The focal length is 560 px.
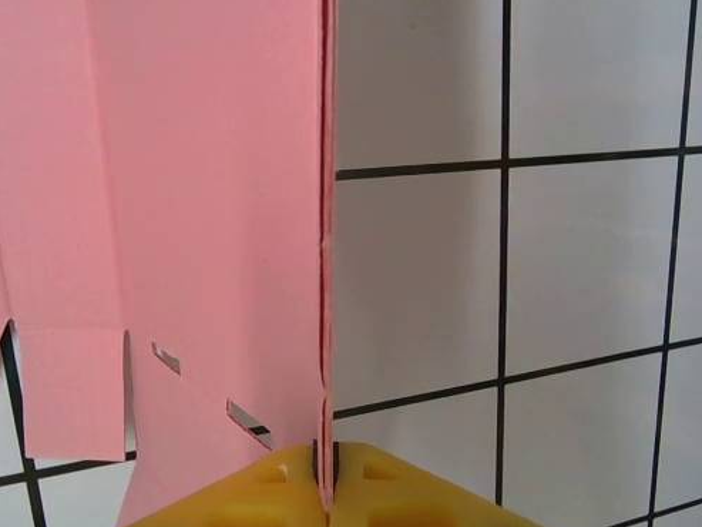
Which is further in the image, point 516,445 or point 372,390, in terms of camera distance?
point 516,445

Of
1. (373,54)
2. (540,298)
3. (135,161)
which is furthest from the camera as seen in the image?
(540,298)

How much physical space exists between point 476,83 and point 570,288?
0.11m

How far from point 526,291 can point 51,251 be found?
196 millimetres

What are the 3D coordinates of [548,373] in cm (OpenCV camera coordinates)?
(9.5, 5.3, 27.5)

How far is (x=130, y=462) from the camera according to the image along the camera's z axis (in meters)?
0.21

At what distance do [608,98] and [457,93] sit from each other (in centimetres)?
7.7

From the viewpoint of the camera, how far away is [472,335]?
255 millimetres

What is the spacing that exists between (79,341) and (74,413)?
2.6 centimetres

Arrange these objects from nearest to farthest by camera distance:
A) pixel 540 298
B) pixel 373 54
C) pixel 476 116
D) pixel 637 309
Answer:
pixel 373 54, pixel 476 116, pixel 540 298, pixel 637 309

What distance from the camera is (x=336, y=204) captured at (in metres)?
0.22

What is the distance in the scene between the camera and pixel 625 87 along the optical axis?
26.1cm

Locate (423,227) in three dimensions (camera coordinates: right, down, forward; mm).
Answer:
(30, -15, 236)

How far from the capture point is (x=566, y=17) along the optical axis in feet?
0.80

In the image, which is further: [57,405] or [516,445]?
[516,445]

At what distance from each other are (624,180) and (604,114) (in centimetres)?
3.3

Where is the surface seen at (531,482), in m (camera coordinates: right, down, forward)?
(0.090, 0.109, 0.283)

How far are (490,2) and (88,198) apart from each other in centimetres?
17.2

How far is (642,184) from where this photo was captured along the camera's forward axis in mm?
274

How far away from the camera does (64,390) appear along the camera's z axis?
18.4 cm

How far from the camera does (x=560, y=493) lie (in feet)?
0.96

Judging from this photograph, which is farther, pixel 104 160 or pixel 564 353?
pixel 564 353

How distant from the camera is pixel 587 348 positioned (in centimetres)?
28.0
